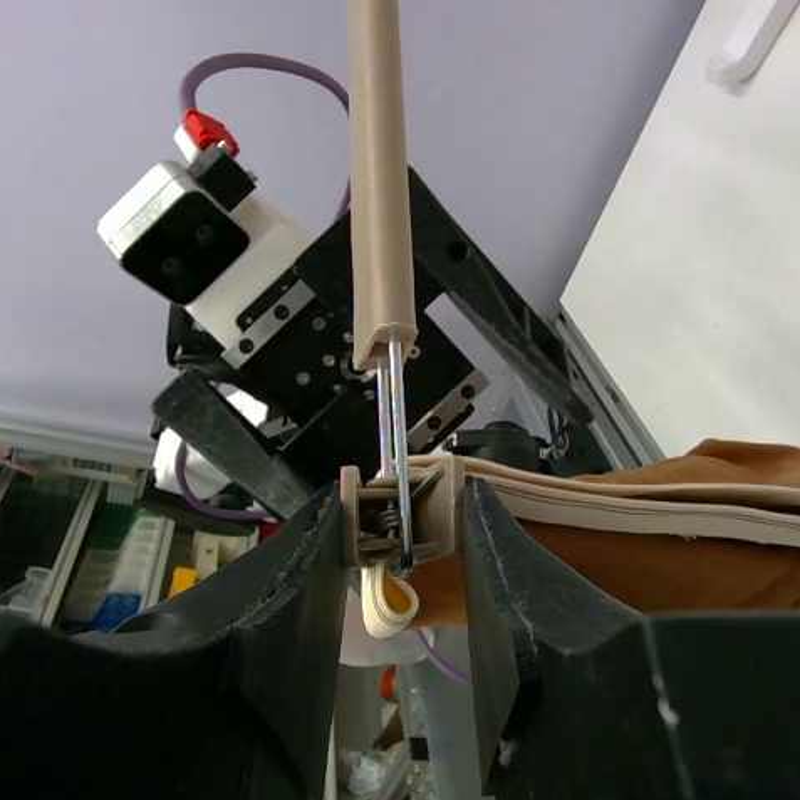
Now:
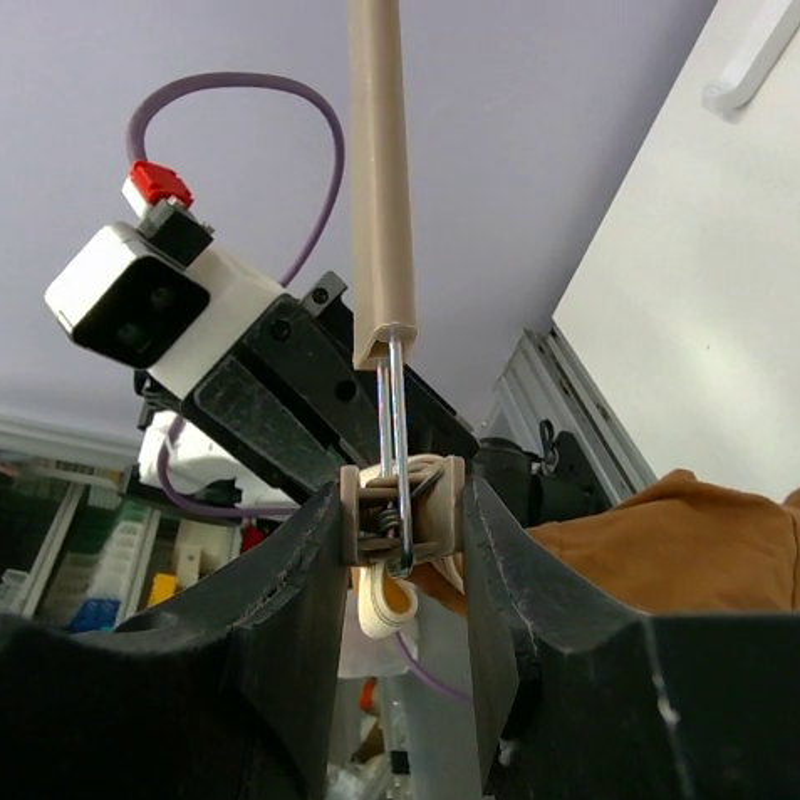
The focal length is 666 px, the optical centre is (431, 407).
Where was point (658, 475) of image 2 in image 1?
[667, 455]
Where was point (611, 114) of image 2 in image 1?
[614, 92]
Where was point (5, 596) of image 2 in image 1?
[29, 592]
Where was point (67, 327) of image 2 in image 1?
moved
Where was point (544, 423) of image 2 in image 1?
[553, 409]
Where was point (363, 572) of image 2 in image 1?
moved
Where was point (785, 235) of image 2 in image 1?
[793, 208]
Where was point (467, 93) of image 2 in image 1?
[467, 75]
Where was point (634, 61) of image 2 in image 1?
[636, 36]
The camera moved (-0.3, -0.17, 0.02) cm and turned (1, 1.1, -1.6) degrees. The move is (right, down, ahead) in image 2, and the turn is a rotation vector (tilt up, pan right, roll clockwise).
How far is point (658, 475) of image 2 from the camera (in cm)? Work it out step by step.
Match in image 1: (667, 455)
Lens distortion: small
Corrected for the turn = (667, 455) rotated by (-1, -1.1, 1.6) degrees = (651, 473)
Disparity in x = 651 - 658 = -7 px, too small to triangulate
Depth by eye ~ 54.3 cm
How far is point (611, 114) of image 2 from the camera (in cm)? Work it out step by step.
Match in image 1: (614, 92)
Lens distortion: small
Corrected for the turn = (614, 92) rotated by (-1, -1.1, 1.6) degrees = (607, 113)
Disparity in x = 607 - 611 = -4 px, too small to triangulate
Depth by eye ~ 68.8 cm
